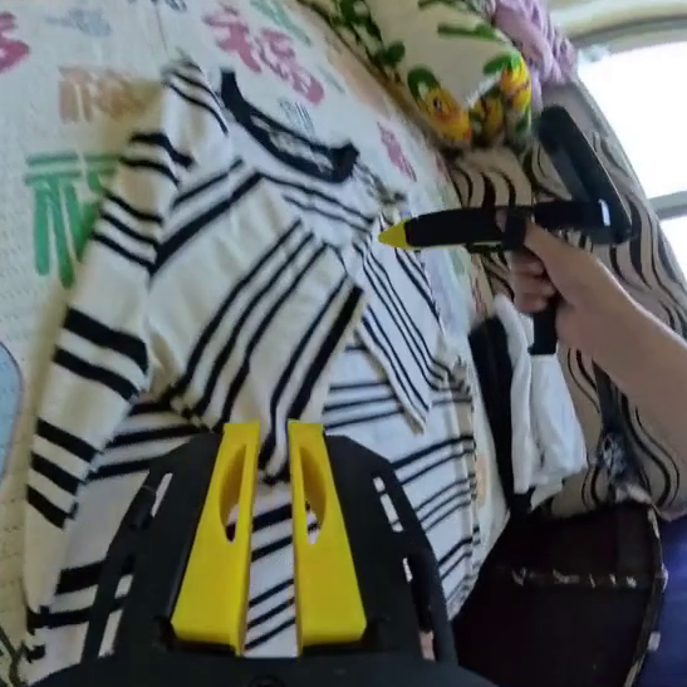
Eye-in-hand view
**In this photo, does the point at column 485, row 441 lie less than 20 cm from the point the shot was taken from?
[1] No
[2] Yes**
1

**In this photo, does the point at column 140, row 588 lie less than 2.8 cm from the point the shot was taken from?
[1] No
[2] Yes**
1

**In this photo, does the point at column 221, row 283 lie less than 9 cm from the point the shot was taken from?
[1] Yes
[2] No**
2

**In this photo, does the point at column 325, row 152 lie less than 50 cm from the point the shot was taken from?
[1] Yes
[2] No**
1

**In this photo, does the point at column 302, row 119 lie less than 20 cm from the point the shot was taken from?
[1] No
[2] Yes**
1

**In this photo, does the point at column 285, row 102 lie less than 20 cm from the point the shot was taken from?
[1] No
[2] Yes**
1

